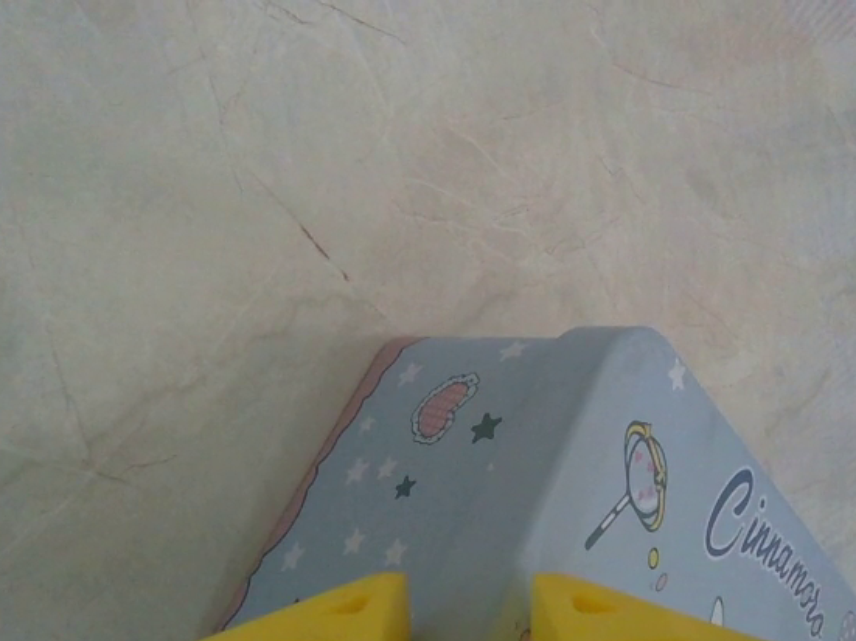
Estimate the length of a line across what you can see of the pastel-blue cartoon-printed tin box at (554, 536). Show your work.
Real size ≈ 13.4 cm
Endpoints: (265, 553), (800, 522)
Size in pixels = √((800 − 265)² + (553 − 522)²) = 536 px
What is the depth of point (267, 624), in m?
0.07
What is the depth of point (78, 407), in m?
0.12
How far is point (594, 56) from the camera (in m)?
0.21
